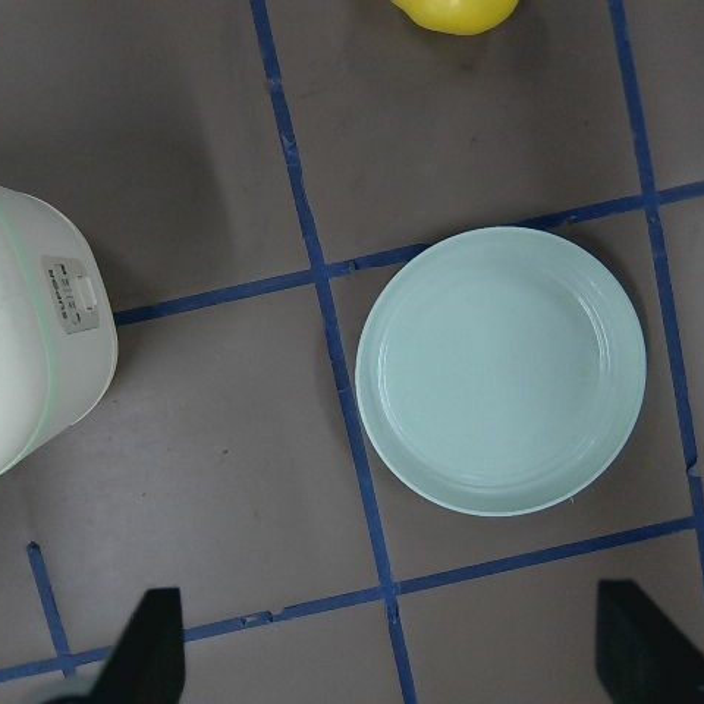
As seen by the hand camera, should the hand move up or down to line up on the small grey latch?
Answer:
Up.
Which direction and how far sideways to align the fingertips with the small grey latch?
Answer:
16.1 cm to the left.
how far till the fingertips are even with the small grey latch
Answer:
23.5 cm.
